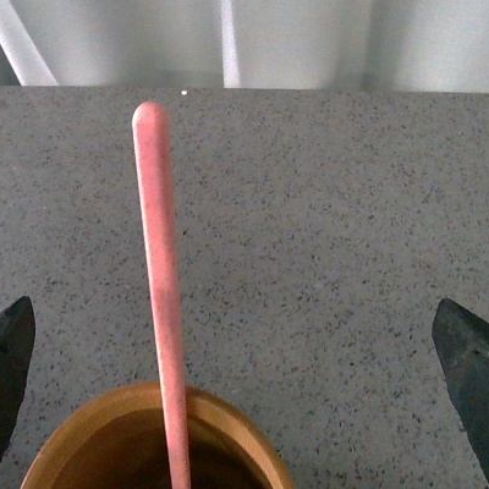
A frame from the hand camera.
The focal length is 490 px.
**Question:** how far to strafe and how far to raise or lower to aim at the cup
No need to be exact. Spell it out.
**Answer:** left by three centimetres, down by eight centimetres

**Question:** how far forward must the claw go to be level with the cup
No need to be exact. Spell it out.
**Answer:** two centimetres

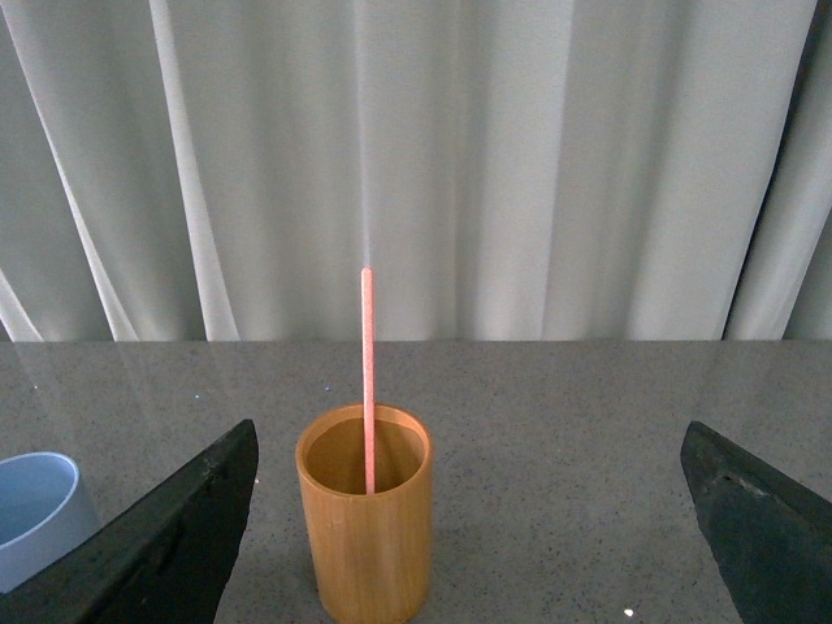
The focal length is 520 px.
**Question:** how far to strafe and how far to raise or lower to aim at the cup at <368, 538>
No need to be exact. Spell it out.
**Answer:** left by four centimetres, down by nineteen centimetres

**Question:** how far forward must the claw go to be level with the cup at <368, 538>
No need to be exact. Spell it out.
**Answer:** twelve centimetres

